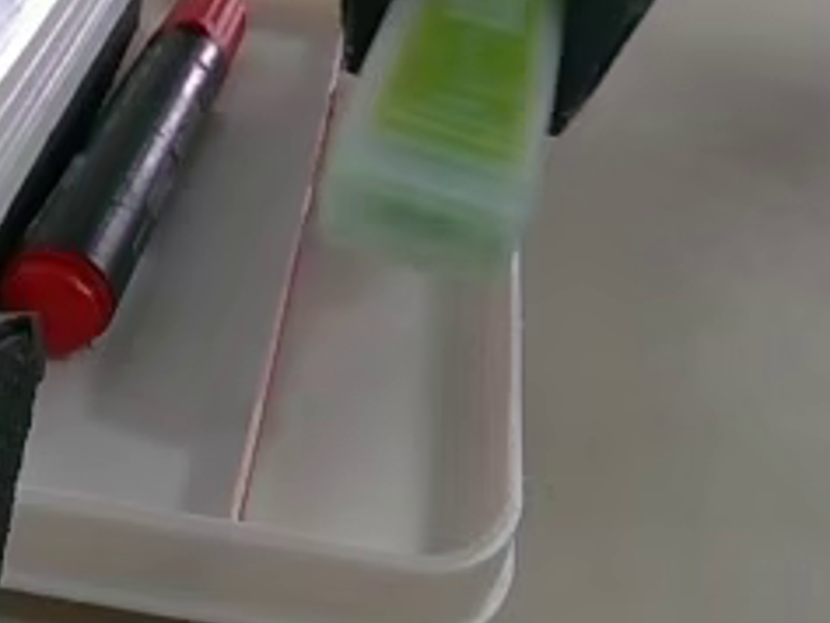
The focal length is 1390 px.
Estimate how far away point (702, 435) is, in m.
0.220
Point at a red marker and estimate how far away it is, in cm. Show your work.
Pixel: (120, 162)
Opposite edges: (84, 143), (169, 186)
Apparent span = sqrt((169 - 84)**2 + (186 - 143)**2) = 95 px
Real span ~ 1.7 cm
Depth = focal length * real span / apparent span = 1390 * 1.7 / 95 = 24.9 cm
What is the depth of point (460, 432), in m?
0.212
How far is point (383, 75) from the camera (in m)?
0.200
